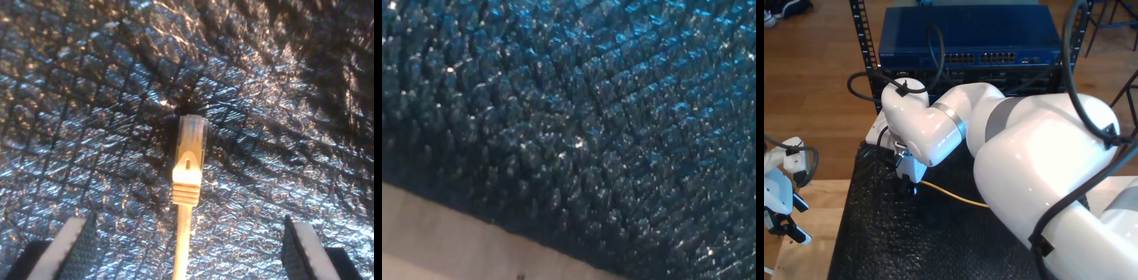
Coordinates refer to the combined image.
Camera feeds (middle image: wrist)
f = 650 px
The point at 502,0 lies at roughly 231 mm from the camera.
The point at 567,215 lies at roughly 236 mm from the camera.
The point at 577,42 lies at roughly 239 mm from the camera.
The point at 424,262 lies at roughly 311 mm from the camera.
